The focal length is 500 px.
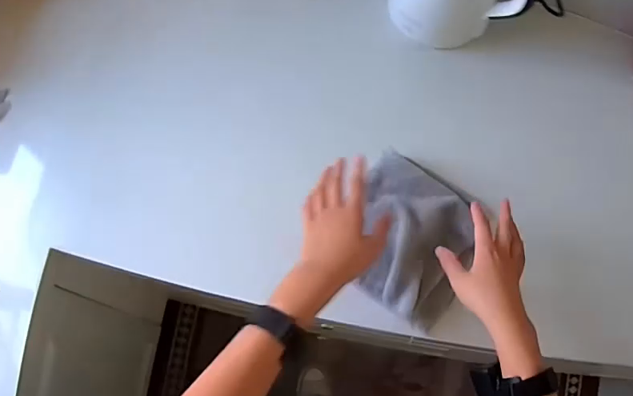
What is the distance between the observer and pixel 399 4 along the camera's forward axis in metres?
0.697

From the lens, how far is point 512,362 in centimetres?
39.8

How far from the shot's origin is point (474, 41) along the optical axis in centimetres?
72.9

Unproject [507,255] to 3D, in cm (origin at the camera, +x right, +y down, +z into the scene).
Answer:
(19.5, 5.9, 47.7)

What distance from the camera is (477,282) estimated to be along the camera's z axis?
1.491 ft

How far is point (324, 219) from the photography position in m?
0.503

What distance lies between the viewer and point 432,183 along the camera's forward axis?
1.972 feet

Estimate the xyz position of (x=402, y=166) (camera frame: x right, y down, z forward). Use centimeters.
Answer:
(10.8, -3.9, 61.2)

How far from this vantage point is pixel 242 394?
14.75 inches

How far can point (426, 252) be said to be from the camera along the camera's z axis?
58.4 cm

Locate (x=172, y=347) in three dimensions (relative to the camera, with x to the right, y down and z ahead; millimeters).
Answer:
(-408, 410, 1293)

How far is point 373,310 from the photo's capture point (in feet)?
1.871
